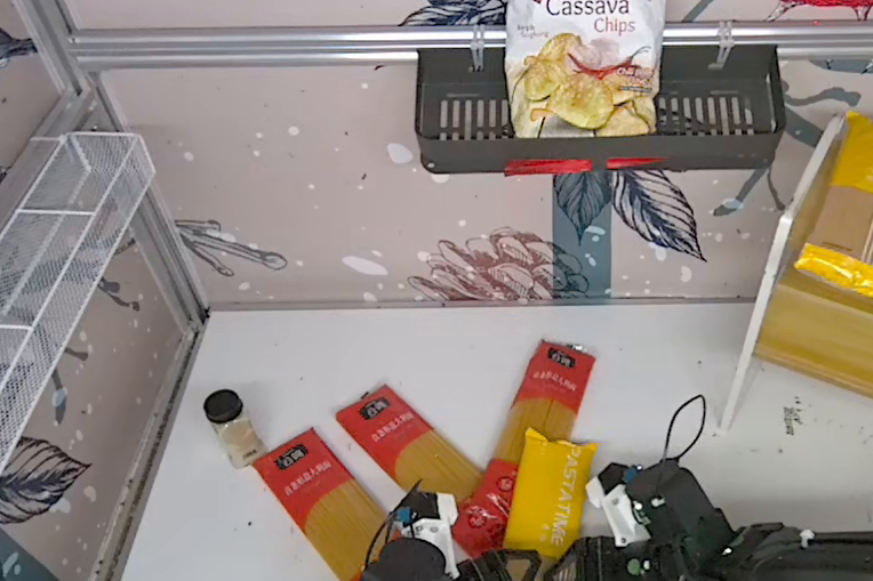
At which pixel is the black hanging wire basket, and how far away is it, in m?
(720, 107), 0.962 m
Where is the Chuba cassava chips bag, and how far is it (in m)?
(583, 37), 0.878 m
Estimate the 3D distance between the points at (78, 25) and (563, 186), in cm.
60.4
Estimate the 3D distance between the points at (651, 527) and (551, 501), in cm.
21.7
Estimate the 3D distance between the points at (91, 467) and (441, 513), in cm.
49.9
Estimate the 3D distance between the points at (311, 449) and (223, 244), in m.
0.360
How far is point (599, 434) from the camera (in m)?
1.082
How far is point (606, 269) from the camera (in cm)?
124.5
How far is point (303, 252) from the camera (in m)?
1.213
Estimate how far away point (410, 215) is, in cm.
117.2
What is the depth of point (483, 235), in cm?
120.2
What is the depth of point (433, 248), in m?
1.212
